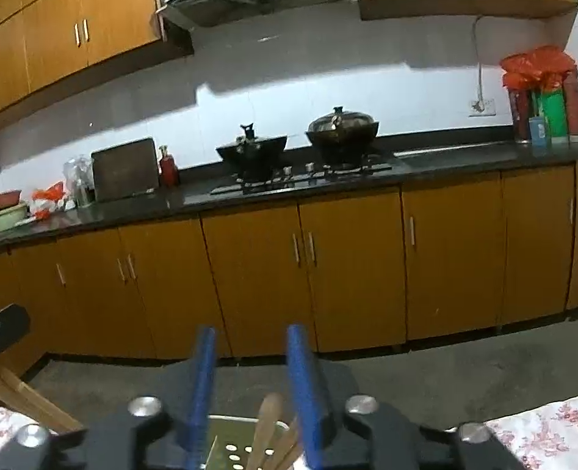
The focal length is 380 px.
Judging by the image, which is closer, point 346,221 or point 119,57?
point 346,221

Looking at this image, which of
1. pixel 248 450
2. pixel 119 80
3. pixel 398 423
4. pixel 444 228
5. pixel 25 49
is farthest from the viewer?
pixel 119 80

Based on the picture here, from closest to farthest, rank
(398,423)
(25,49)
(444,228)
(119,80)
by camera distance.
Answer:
(398,423), (444,228), (25,49), (119,80)

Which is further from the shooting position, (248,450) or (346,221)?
(346,221)

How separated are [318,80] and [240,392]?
148.8 cm

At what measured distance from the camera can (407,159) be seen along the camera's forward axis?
158.8 cm

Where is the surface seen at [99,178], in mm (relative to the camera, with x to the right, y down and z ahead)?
(-1081, -330, 1941)

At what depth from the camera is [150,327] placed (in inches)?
62.90

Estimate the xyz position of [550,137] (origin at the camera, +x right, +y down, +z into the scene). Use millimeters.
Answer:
(1295, -477, 1466)

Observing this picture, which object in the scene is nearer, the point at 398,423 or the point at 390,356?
the point at 398,423

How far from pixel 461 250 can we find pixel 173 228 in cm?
113.4

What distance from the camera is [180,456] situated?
6.6 centimetres

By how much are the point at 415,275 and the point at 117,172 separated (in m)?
1.626

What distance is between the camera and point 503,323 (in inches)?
55.91

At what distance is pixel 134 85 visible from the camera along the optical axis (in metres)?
1.848

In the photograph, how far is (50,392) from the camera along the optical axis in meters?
1.481

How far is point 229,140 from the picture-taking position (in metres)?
1.883

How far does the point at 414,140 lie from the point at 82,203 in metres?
1.868

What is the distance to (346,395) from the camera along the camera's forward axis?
0.086 m

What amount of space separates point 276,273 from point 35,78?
62.70 inches

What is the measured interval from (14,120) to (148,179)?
1119mm

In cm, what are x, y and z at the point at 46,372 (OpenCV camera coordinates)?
(-133.9, 77.0, 167.0)

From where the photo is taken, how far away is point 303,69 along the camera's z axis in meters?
1.750
